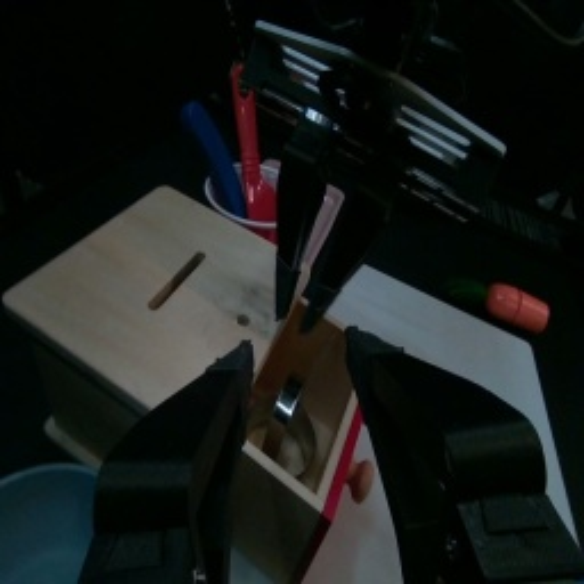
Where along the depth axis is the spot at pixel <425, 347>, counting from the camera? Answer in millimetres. about 432 millimetres
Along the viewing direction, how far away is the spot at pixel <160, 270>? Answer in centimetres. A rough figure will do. about 24 centimetres
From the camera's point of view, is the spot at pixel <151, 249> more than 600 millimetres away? no
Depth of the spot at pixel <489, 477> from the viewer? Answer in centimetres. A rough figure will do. about 7 centimetres
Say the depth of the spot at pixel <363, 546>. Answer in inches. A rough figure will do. about 11 inches
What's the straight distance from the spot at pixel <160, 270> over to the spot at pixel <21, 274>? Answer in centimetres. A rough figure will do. about 22 centimetres
